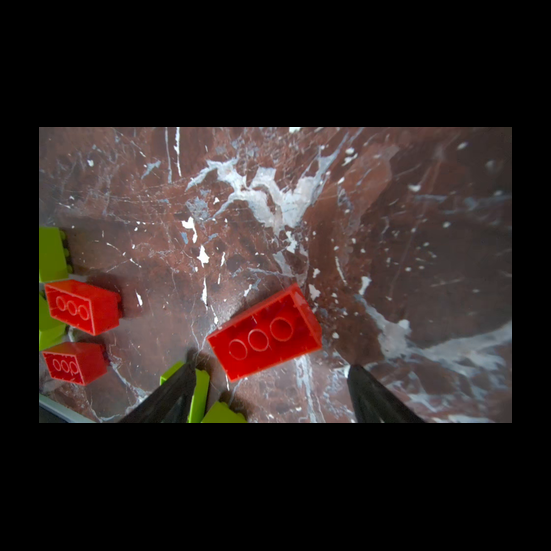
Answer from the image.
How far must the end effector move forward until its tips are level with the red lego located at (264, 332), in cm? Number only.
1.1
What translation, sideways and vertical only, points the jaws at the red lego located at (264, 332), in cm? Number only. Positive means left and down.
[0.2, -1.7]
